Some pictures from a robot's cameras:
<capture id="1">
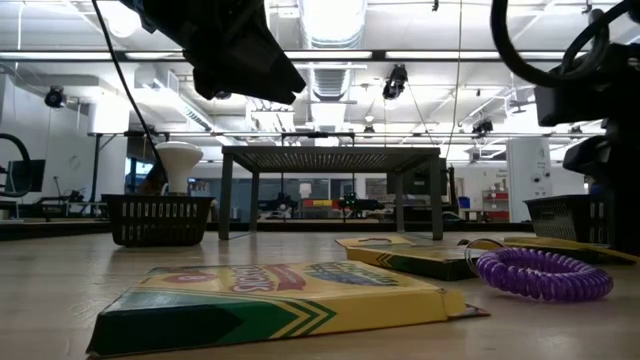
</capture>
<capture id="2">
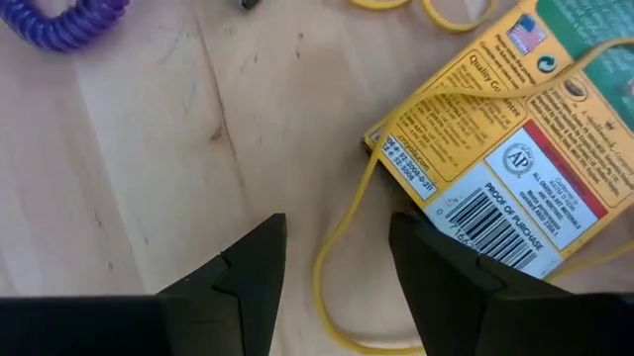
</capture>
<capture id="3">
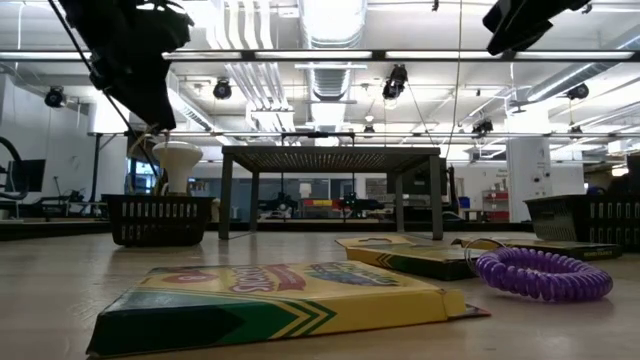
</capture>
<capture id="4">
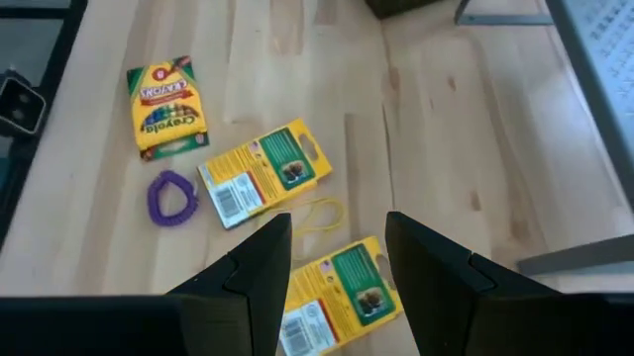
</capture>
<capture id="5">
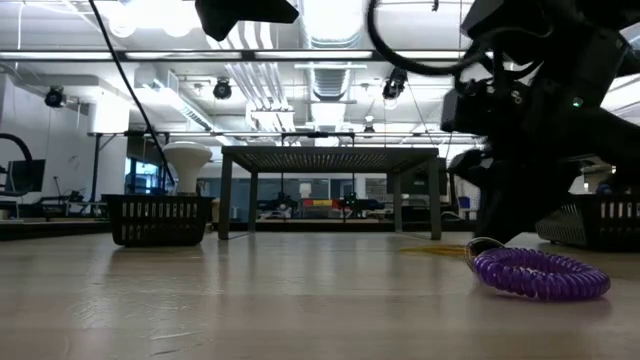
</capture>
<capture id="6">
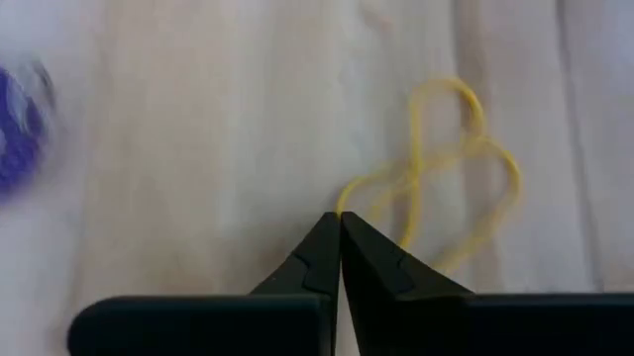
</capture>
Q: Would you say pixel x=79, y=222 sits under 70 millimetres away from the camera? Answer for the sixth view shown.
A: no
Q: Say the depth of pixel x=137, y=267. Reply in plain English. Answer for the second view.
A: Pixel x=137, y=267 lies at roughly 110 millimetres from the camera.
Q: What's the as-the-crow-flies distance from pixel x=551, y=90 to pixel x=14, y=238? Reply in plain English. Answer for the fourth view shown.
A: The direct distance between pixel x=551, y=90 and pixel x=14, y=238 works out to 577 millimetres.
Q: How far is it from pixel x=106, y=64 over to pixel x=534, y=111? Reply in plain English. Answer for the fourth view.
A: The distance of pixel x=106, y=64 from pixel x=534, y=111 is about 491 millimetres.
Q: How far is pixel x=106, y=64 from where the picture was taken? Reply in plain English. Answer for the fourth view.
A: Pixel x=106, y=64 is at a depth of 369 millimetres.
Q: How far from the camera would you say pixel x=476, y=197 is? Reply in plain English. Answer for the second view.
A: The z-distance from the camera to pixel x=476, y=197 is 96 millimetres.
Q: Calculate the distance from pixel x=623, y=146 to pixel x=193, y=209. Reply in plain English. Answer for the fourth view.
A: The 3D distance between pixel x=623, y=146 and pixel x=193, y=209 comes to 321 millimetres.
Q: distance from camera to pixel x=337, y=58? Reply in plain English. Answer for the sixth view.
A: The photo places pixel x=337, y=58 at a depth of 119 millimetres.
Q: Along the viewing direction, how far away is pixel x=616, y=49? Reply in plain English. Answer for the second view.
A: The camera sees pixel x=616, y=49 at a depth of 94 millimetres.
